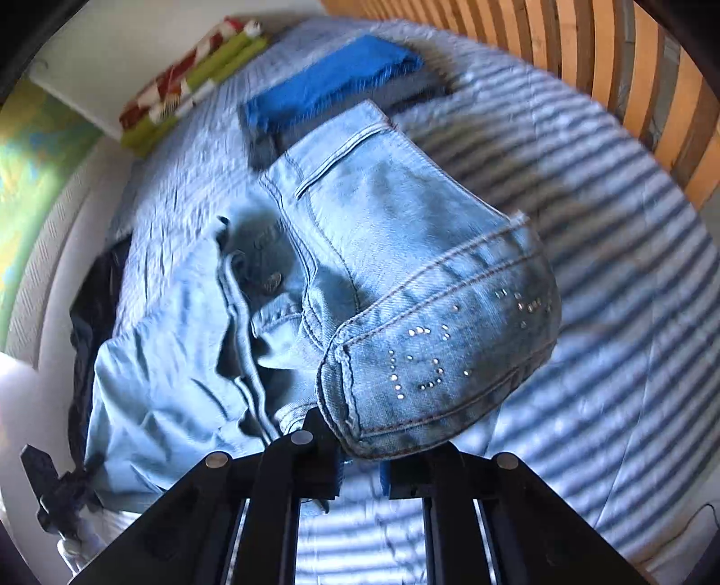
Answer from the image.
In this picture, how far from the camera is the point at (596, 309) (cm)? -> around 12.6 centimetres
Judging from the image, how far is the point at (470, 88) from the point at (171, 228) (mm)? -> around 494 millimetres
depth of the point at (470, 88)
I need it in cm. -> around 21.4 centimetres
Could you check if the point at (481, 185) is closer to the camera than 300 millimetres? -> yes
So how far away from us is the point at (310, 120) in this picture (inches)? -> around 10.0 inches
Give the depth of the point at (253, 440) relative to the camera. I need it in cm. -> around 18.8 centimetres
